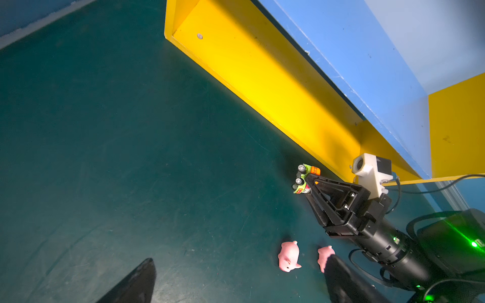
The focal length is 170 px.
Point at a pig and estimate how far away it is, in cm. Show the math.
Position in the image: (290, 250)
Opposite edges: (278, 258), (298, 255)
Span in the image = √((298 − 278)² + (258 − 255)²) = 20 px
Real span ≈ 3.4 cm
Distance from the camera = focal length × real span / span in the image = 170 × 3.4 / 20 = 28.9 cm
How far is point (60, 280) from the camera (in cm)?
17.3
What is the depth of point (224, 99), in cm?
29.6
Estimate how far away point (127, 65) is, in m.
0.234
